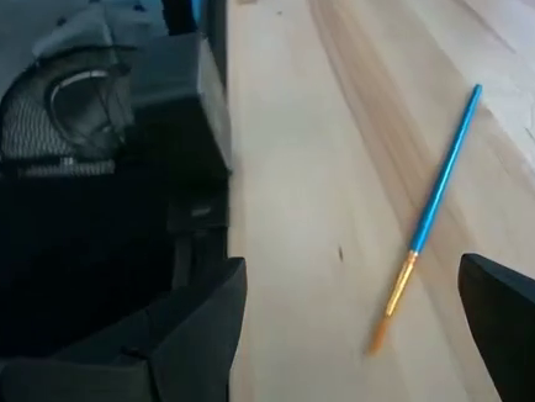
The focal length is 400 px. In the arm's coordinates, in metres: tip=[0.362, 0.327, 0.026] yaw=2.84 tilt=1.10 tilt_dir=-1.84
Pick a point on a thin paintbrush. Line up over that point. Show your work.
Thin paintbrush: pixel (429, 212)
Where the gripper would land: (364, 331)
Offset right in the image ≈ 0.030 m
Offset up in the image ≈ 0.051 m
Image right, in the arm's axes = (cos(yaw), sin(yaw)) = (cos(2.84), sin(2.84)) = (-0.955, 0.297)
Image up, in the arm's axes = (-sin(yaw), cos(yaw)) = (-0.297, -0.955)
Move = offset right · image right + offset up · image up = 0.030 · (-0.955, 0.297) + 0.051 · (-0.297, -0.955) = (-0.044, -0.040) m
New position = tip + move = (0.362, 0.327) + (-0.044, -0.040) = (0.318, 0.287) m
Length of the move = √((-0.044)² + (-0.040)²) = 0.059 m
Already lined up (within 0.02 m)? 0.059 ≥ 0.02, so no
